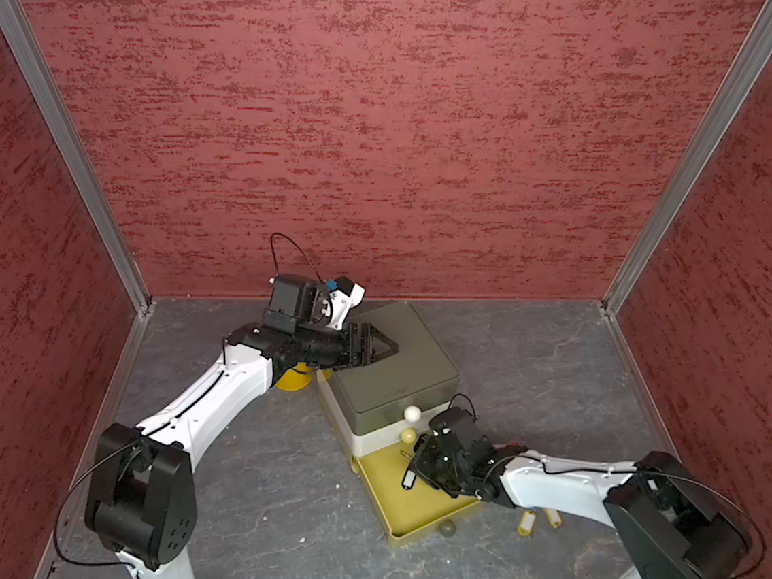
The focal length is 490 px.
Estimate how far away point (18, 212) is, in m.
0.82
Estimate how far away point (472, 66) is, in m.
0.84
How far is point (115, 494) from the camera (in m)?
0.48
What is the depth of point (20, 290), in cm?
82.5
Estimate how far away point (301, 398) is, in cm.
105.0
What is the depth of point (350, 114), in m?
0.90
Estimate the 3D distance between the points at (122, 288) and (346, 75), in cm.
72.8
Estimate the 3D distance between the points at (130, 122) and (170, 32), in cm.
19.1
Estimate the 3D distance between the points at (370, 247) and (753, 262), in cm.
72.0
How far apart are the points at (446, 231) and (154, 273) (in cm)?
71.3
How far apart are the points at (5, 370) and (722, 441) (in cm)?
124.7
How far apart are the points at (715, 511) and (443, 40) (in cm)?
76.6
